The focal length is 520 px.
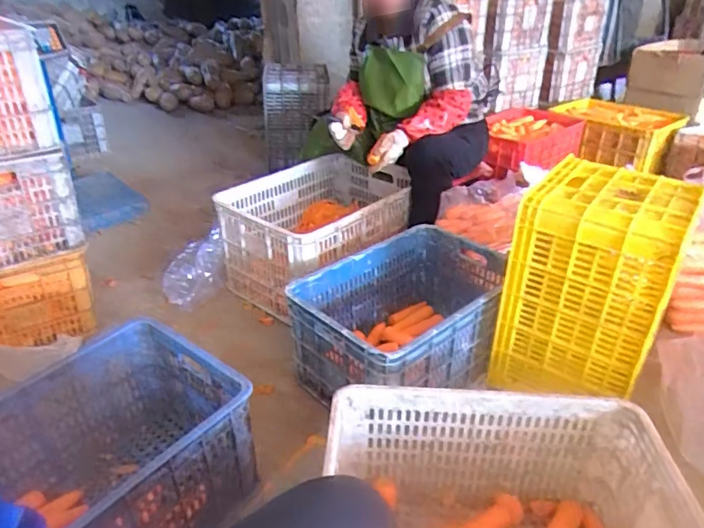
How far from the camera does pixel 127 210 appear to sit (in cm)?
220.6

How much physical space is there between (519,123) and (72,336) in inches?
80.04

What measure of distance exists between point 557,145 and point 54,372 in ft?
7.15

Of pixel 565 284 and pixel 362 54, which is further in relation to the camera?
pixel 362 54

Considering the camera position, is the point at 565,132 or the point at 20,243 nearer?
the point at 20,243

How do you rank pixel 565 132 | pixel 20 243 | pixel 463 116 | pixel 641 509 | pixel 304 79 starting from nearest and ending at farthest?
pixel 641 509 → pixel 20 243 → pixel 463 116 → pixel 304 79 → pixel 565 132

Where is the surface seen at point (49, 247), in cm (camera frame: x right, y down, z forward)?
(-81.3, -4.3, 139.4)

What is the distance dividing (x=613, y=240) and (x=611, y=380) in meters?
0.32

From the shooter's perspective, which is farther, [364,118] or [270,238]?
[364,118]

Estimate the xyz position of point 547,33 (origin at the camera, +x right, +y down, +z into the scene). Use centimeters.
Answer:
(96.9, -114.3, 257.2)

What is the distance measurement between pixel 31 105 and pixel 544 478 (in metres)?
1.45

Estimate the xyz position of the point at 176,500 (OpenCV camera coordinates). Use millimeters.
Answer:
(-300, 404, 883)

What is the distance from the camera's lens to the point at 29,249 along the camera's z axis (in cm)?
136.5

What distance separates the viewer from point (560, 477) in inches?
39.35

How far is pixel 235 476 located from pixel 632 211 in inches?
37.56

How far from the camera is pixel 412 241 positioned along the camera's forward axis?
4.909ft

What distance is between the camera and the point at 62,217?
4.573 ft

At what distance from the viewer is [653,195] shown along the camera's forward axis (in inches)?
41.94

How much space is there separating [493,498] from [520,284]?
442mm

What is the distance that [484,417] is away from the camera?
0.92 m

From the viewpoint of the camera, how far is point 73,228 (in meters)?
1.42

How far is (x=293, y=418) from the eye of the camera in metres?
1.25

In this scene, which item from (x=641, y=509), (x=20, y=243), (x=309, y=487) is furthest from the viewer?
(x=20, y=243)
